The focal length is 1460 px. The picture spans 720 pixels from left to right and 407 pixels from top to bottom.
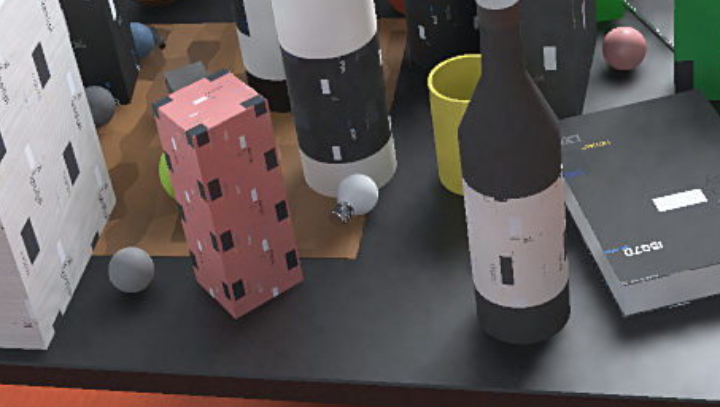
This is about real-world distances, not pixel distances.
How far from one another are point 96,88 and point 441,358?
0.50 meters

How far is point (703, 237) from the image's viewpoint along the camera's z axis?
1.20 m

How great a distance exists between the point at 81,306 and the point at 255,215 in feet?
0.64

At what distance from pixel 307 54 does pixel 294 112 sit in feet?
0.26

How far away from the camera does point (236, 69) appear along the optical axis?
154.5 centimetres

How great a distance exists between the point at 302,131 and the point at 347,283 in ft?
0.50

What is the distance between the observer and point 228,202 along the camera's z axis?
3.861 ft

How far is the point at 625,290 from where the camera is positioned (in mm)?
1174

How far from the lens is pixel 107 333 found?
125.3cm

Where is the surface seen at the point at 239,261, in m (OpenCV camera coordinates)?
(-0.100, 0.048, 1.215)

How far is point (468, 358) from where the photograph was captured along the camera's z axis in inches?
46.35

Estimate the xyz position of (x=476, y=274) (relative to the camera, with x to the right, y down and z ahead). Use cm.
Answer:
(9.2, 5.6, 116.7)

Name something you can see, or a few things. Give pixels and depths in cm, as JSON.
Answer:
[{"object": "ball", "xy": [623, 48], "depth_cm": 142.6}]

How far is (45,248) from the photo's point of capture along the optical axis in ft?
4.05

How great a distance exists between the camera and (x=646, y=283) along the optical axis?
117.5 cm
